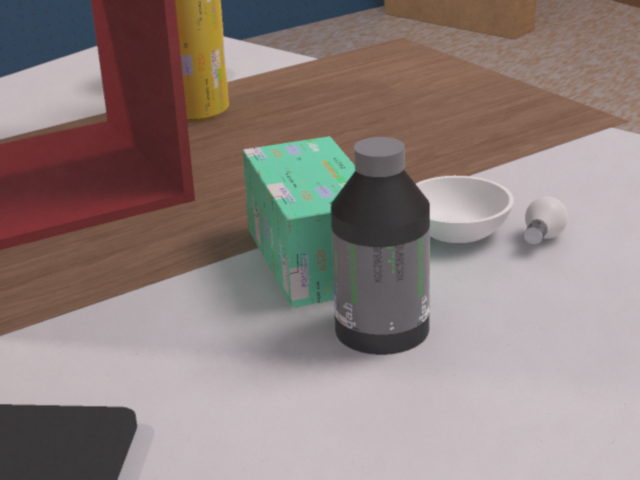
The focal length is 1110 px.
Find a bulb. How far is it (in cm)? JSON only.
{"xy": [544, 219], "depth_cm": 79.5}
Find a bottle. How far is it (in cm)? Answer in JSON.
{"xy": [381, 253], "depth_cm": 65.6}
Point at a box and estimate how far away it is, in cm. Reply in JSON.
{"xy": [296, 212], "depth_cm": 71.9}
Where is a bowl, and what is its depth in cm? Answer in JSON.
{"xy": [465, 206], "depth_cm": 85.1}
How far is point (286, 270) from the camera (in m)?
0.737
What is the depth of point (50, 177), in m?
0.928
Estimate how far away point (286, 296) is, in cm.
75.1
